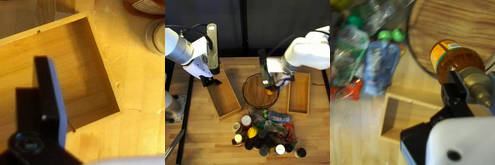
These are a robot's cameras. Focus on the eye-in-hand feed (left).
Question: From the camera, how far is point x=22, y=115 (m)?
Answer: 0.124 m.

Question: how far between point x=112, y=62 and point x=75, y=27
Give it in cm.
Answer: 7.8 cm.

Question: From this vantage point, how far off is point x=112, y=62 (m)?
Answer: 0.589 m.

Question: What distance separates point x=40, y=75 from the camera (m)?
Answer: 0.131 m.

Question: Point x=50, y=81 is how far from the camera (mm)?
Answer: 128 mm.

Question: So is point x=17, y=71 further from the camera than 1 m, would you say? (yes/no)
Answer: No.

